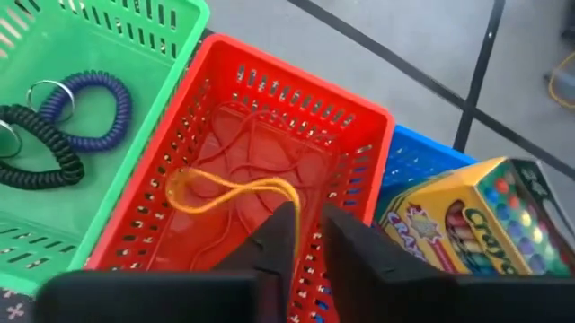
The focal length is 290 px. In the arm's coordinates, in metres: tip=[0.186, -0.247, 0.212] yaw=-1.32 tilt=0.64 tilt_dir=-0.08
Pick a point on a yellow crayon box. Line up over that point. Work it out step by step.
Yellow crayon box: pixel (467, 223)
Going straight down, the gripper lands at: (271, 221)
Gap right in the picture ~ 0.080 m
Gap up in the picture ~ -0.003 m
Picture right, in the arm's axes = (cos(yaw), sin(yaw)) = (cos(-1.32), sin(-1.32)) = (0.248, -0.969)
Picture up, in the arm's axes = (-sin(yaw), cos(yaw)) = (0.969, 0.248)
Move = gap right * picture right + gap up * picture up = 0.080 * (0.248, -0.969) + (-0.003) * (0.969, 0.248) = (0.017, -0.078) m
Target = tip + move = (0.186, -0.247) + (0.017, -0.078) = (0.203, -0.325) m
Length of the move = sqrt(0.017**2 + (-0.078)**2) = 0.080 m
Lined up to begin with (within 0.02 m)? 0.080 >= 0.02, so no
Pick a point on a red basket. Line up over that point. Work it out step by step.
Red basket: pixel (269, 90)
Going straight down, the gripper lands at: (271, 221)
Gap right in the picture ~ -0.008 m
Gap up in the picture ~ 0.076 m
Picture right, in the arm's axes = (cos(yaw), sin(yaw)) = (cos(-1.32), sin(-1.32)) = (0.248, -0.969)
Picture up, in the arm's axes = (-sin(yaw), cos(yaw)) = (0.969, 0.248)
Move = gap right * picture right + gap up * picture up = -0.008 * (0.248, -0.969) + 0.076 * (0.969, 0.248) = (0.072, 0.027) m
Target = tip + move = (0.186, -0.247) + (0.072, 0.027) = (0.258, -0.220) m
Length of the move = sqrt(0.072**2 + 0.027**2) = 0.077 m
Lined up to begin with (within 0.02 m)? 0.077 >= 0.02, so no
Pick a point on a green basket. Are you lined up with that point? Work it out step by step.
Green basket: pixel (126, 36)
Going straight down, the gripper lands at: (271, 221)
Gap right in the picture ~ -0.098 m
Gap up in the picture ~ 0.116 m
Picture right, in the arm's axes = (cos(yaw), sin(yaw)) = (cos(-1.32), sin(-1.32)) = (0.248, -0.969)
Picture up, in the arm's axes = (-sin(yaw), cos(yaw)) = (0.969, 0.248)
Move = gap right * picture right + gap up * picture up = -0.098 * (0.248, -0.969) + 0.116 * (0.969, 0.248) = (0.088, 0.124) m
Target = tip + move = (0.186, -0.247) + (0.088, 0.124) = (0.274, -0.123) m
Length of the move = sqrt(0.088**2 + 0.124**2) = 0.152 m
Lined up (within 0.02 m)? 0.152 >= 0.02, so no
